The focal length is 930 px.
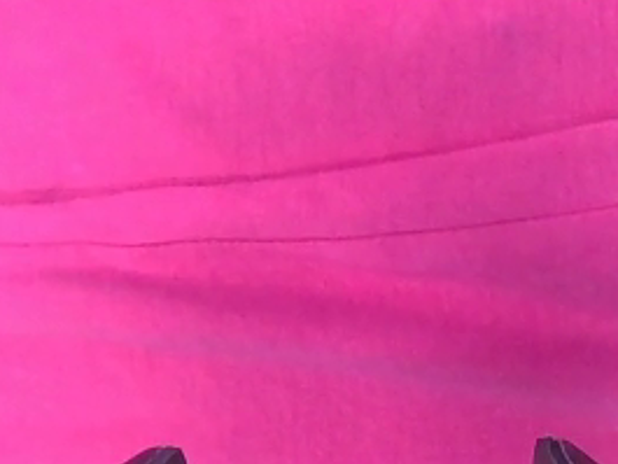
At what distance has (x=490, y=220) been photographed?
206mm

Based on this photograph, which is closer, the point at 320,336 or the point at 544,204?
the point at 544,204

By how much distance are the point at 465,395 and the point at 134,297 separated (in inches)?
3.41

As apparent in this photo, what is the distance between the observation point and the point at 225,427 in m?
0.238

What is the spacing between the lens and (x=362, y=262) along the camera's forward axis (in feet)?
0.712

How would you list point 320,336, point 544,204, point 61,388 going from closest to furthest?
point 544,204 → point 320,336 → point 61,388

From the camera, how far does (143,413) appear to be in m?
0.244

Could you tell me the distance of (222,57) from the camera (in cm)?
21.9

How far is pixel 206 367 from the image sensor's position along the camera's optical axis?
0.236 metres

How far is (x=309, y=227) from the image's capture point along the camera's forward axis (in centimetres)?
21.9

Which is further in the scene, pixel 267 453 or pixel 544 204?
pixel 267 453

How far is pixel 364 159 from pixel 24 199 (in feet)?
0.291

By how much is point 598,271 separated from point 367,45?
0.234 feet

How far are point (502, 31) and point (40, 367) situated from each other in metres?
0.147

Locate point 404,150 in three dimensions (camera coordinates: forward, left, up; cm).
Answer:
(21.2, -2.2, 1.8)

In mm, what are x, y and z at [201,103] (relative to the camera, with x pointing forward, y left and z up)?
(223, 25, 29)

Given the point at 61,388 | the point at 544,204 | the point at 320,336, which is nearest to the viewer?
the point at 544,204

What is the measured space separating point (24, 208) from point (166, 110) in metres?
0.046

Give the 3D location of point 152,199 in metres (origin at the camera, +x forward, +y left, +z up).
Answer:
(0.229, 0.037, 0.007)

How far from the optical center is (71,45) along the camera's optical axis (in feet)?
0.751

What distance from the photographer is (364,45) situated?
0.684 ft

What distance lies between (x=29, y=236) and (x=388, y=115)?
3.84 inches
